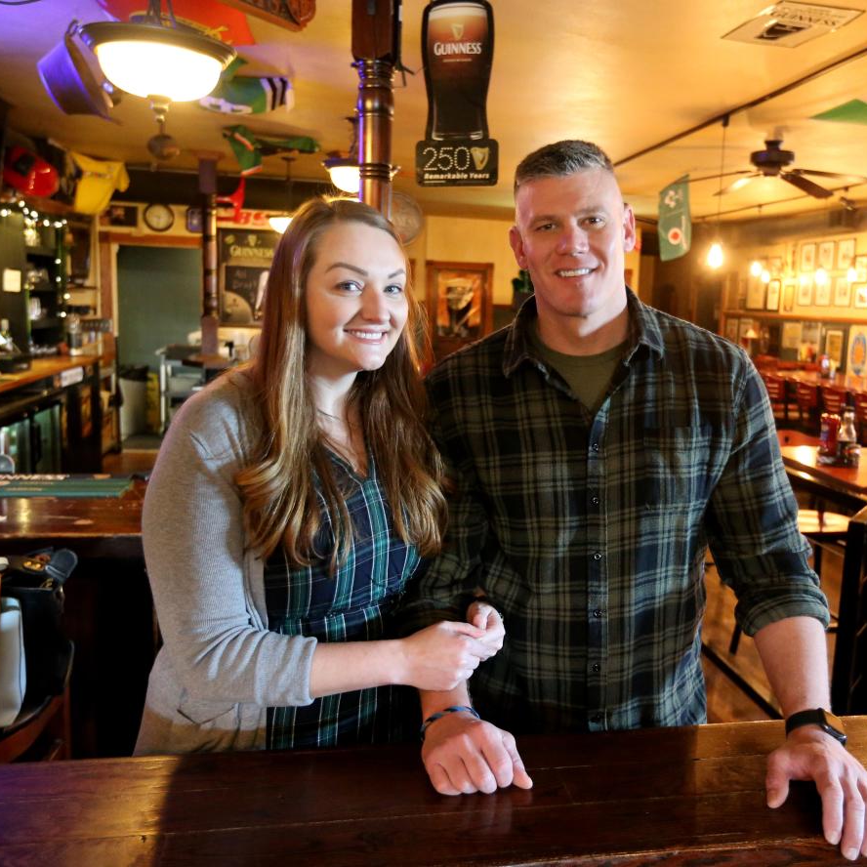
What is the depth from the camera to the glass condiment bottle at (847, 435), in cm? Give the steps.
Opposite edges: (847, 404), (849, 467)
Actual size parallel to the image plane ≈ 29.2 cm
Size in pixels = √((849 - 847)² + (467 - 404)²) = 63 px
Focal length ≈ 820 px
Depth = focal length × actual size / size in pixels = 820 × 29.2 / 63 = 380.1 cm
